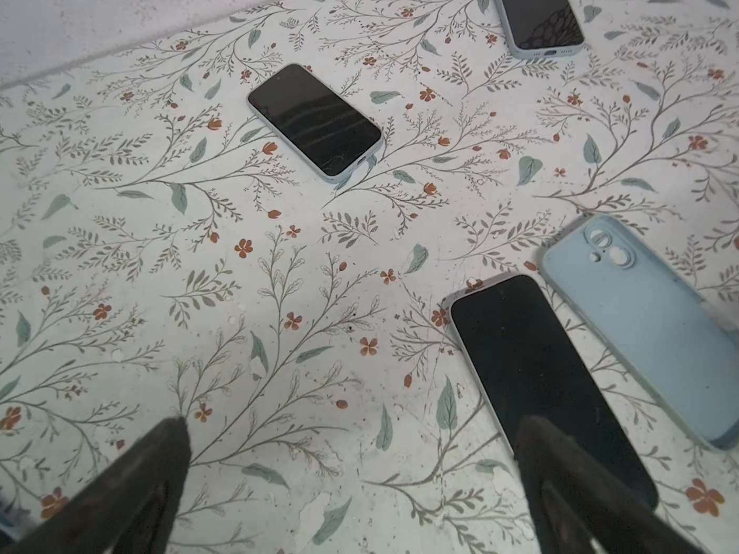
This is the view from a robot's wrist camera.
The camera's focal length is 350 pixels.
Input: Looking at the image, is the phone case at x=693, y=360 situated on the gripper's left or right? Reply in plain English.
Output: That's right.
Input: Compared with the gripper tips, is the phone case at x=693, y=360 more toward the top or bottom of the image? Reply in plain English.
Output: The phone case at x=693, y=360 is closer to the top edge than the gripper tips.
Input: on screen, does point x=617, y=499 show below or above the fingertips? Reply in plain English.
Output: In the photo, point x=617, y=499 is below the fingertips.
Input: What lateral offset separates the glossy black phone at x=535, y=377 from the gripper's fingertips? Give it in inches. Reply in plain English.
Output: My estimate is 5.0 inches right.
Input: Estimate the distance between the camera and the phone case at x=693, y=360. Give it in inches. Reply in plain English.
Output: Around 9.5 inches.
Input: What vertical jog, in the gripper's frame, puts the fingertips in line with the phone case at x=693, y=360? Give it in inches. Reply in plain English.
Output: Shift 3.6 inches down.
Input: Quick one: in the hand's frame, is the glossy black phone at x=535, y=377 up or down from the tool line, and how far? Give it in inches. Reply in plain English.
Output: Go 4.0 inches down.
